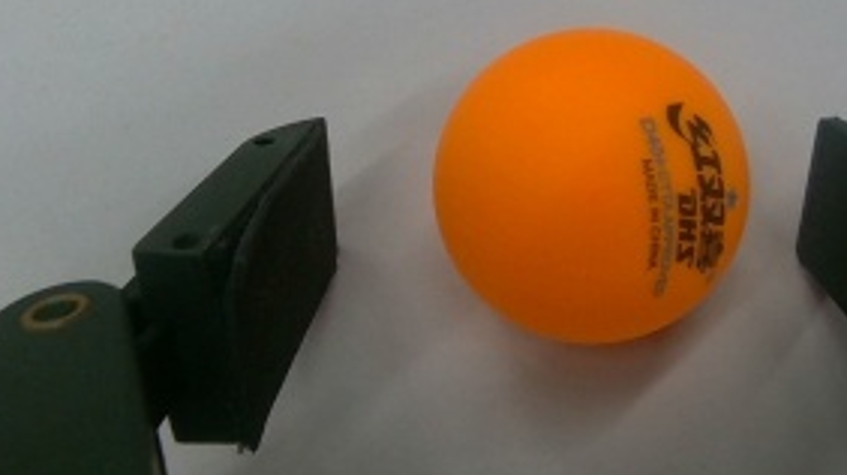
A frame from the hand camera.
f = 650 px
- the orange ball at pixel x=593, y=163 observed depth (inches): 2.8
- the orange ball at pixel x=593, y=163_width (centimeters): 3.7
